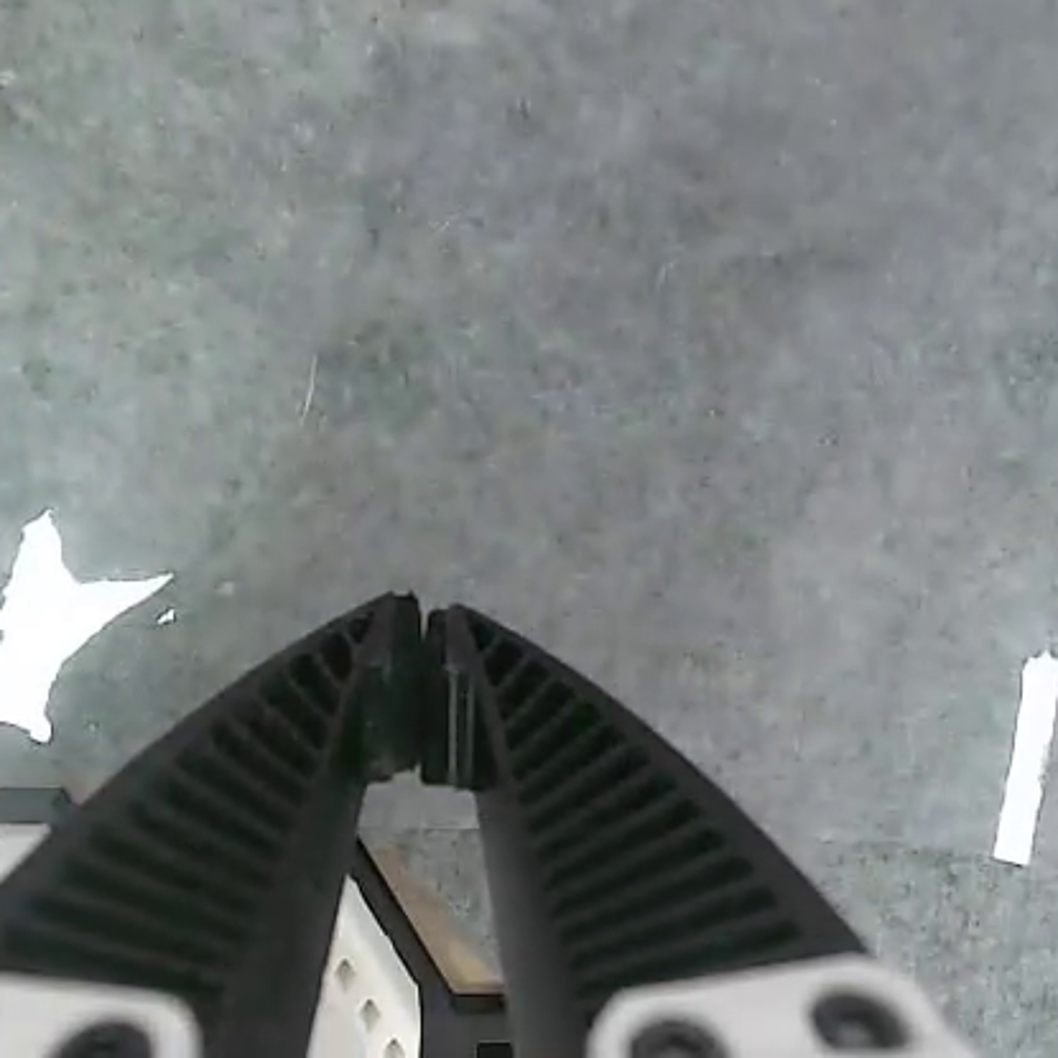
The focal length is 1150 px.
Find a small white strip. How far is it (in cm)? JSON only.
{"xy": [1026, 760], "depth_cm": 26.3}
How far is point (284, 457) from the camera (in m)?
0.228
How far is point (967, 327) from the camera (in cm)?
23.9
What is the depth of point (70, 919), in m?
0.083
